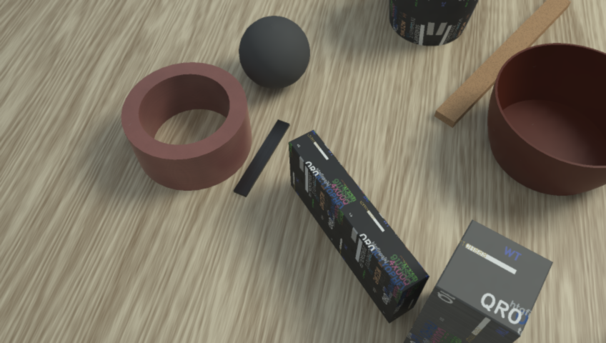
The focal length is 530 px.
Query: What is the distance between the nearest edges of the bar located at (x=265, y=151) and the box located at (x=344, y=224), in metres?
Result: 0.029
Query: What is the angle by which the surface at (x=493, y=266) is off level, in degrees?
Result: 0
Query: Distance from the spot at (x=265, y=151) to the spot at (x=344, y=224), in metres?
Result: 0.129
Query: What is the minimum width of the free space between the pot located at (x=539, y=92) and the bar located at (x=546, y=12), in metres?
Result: 0.019
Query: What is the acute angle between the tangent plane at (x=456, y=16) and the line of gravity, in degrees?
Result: 5
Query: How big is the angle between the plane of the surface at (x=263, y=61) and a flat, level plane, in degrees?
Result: 62
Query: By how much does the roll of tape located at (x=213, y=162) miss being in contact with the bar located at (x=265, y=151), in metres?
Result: 0.006
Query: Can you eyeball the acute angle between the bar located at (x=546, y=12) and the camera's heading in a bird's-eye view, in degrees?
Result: 44
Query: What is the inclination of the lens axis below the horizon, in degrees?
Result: 57
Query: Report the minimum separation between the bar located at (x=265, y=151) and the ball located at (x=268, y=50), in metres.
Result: 0.030
